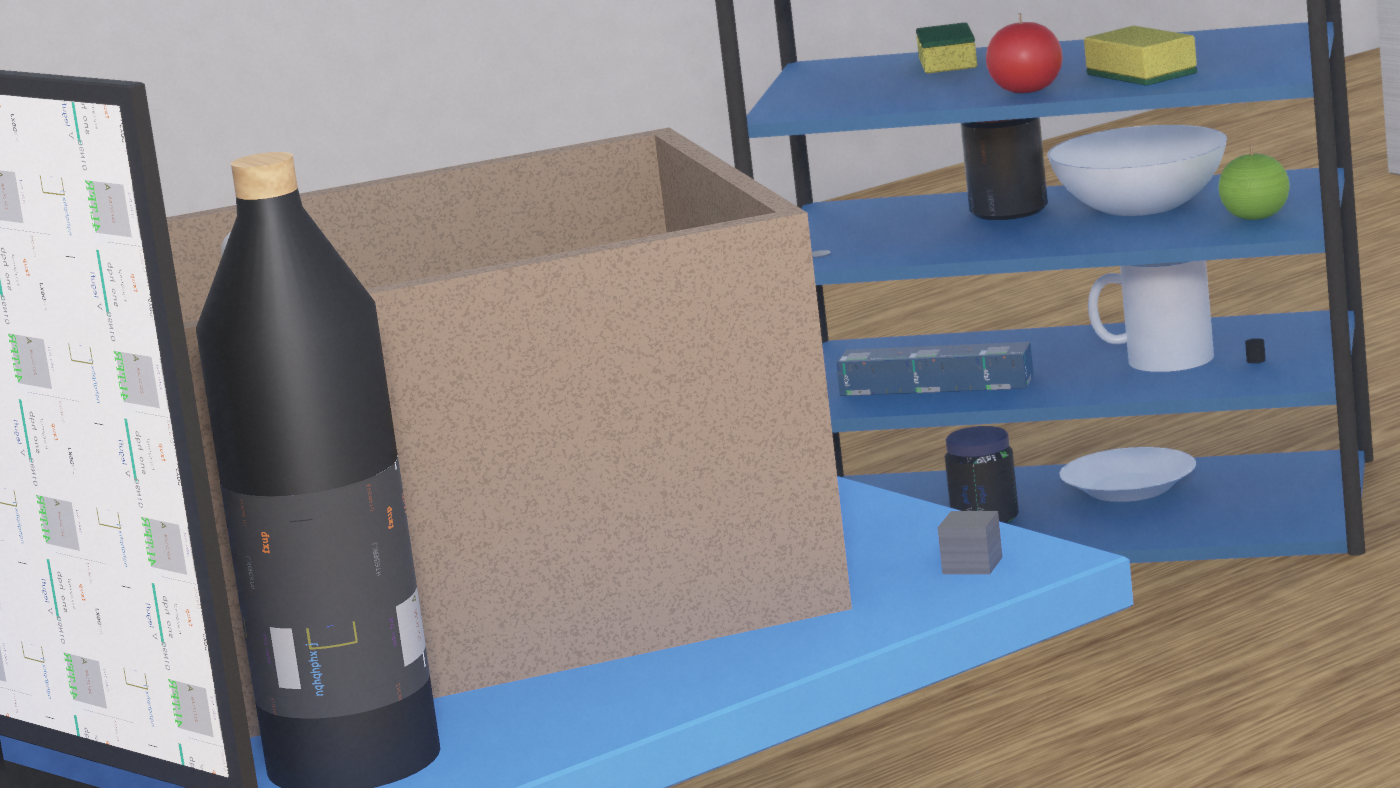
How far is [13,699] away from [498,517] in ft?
1.023

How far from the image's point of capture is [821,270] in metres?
3.895

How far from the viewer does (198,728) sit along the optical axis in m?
1.678

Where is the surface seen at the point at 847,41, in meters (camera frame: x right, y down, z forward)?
(0.214, -0.512, 5.567)

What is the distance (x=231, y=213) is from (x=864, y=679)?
1.522 feet

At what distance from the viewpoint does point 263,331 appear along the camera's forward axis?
182.5cm

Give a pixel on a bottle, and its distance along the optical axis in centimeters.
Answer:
(313, 498), 184.6 centimeters

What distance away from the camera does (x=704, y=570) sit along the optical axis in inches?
79.86

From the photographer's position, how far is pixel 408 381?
1.957 meters

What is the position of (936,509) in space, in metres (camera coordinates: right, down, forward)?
(0.136, 0.066, 2.204)

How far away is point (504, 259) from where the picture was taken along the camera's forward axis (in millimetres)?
2216

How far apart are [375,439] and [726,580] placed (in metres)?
0.256

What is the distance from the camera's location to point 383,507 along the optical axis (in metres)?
1.868

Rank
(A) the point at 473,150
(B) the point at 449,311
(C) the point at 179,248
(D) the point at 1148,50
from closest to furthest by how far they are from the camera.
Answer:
(B) the point at 449,311
(C) the point at 179,248
(D) the point at 1148,50
(A) the point at 473,150

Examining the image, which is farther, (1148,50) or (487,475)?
(1148,50)

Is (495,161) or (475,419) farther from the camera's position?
(495,161)

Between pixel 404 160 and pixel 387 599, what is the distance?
10.994 ft

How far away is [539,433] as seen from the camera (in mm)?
1984
